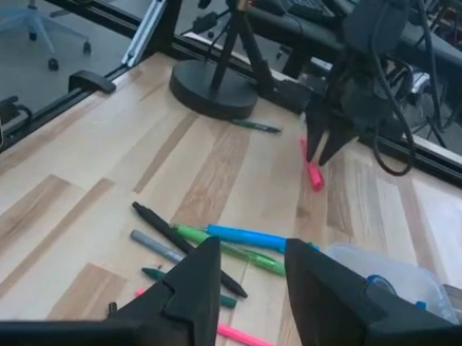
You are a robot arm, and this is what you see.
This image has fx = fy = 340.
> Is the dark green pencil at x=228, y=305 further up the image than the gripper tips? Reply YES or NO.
NO.
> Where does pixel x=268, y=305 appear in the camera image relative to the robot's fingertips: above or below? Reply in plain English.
In the camera image, pixel x=268, y=305 is below the robot's fingertips.
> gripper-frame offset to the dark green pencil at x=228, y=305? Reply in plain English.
Move the gripper 4 mm left, 144 mm down and 153 mm forward.
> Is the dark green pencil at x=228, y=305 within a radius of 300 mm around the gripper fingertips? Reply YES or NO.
YES
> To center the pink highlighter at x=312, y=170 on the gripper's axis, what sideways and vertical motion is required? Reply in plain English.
In the gripper frame, pointing the fingers straight at the pink highlighter at x=312, y=170 calls for a shift of 128 mm right and 96 mm down.
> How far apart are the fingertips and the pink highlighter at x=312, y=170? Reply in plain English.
Around 435 mm, I'd say.
